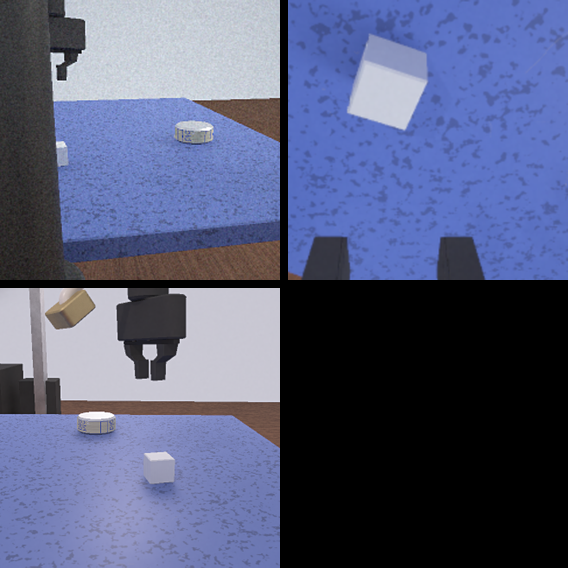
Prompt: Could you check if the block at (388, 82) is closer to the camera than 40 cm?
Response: Yes.

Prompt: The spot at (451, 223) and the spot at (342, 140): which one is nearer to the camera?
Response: spot at (342, 140)

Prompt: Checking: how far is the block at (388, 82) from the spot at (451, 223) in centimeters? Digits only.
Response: 17.2

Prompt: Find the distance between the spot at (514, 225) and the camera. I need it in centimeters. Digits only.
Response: 34.3

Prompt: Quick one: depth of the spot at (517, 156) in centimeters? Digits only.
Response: 29.4

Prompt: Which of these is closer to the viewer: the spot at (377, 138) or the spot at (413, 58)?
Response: spot at (413, 58)

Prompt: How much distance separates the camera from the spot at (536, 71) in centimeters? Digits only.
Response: 25.0

